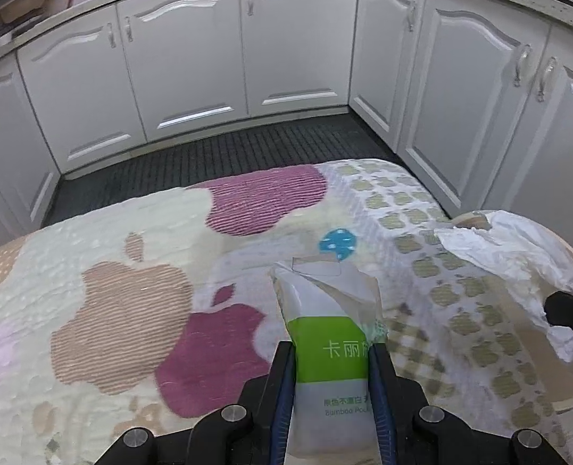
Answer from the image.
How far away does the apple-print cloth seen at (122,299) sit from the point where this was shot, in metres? Seen from the camera, the apple-print cloth seen at (122,299) lies at a depth of 0.228 metres.
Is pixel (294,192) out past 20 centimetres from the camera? Yes
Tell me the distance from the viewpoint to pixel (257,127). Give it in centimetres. Seen from the camera, pixel (257,127) lies at a depth of 142.7 centimetres.
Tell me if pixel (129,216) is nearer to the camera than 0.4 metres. Yes
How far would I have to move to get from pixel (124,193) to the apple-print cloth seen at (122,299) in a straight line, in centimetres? distance from pixel (124,193) to the apple-print cloth seen at (122,299) is roughly 110.0 centimetres
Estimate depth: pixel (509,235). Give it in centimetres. In this image, the depth of pixel (509,235) is roughly 15.2 centimetres.
